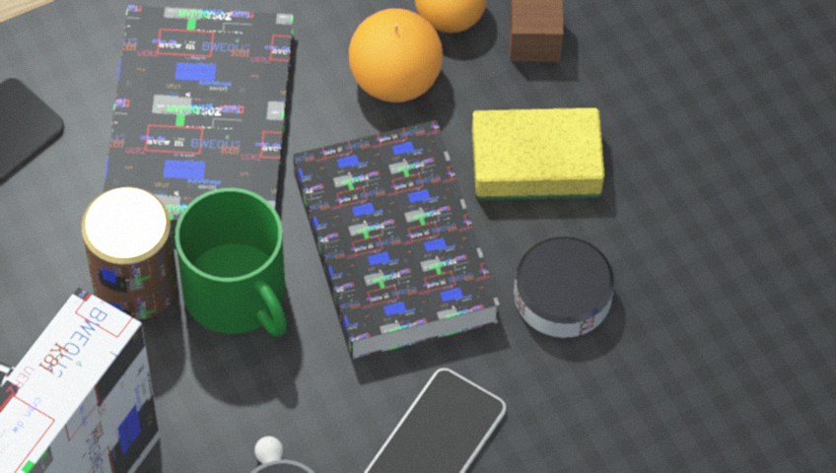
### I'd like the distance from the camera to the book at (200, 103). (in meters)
2.38

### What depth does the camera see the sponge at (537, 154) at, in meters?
2.35

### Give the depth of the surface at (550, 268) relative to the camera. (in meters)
2.30

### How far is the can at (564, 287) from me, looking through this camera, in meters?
2.29

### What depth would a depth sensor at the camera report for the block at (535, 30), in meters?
2.40

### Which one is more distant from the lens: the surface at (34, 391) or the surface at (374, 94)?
surface at (374, 94)

